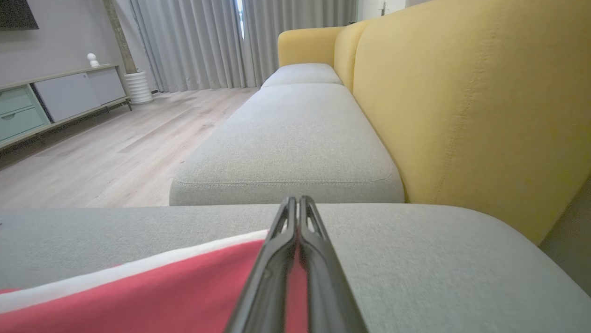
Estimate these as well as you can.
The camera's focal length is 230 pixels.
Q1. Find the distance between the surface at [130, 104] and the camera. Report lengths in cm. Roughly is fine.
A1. ~267 centimeters

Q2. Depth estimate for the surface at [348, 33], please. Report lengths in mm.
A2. ~1640 millimeters

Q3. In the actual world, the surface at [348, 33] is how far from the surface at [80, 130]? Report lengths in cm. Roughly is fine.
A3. ~251 centimeters

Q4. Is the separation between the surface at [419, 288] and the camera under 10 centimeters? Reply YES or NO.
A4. NO

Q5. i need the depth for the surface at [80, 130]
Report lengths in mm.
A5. ~2140 millimeters

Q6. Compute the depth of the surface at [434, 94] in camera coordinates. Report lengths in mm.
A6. ~441 millimeters

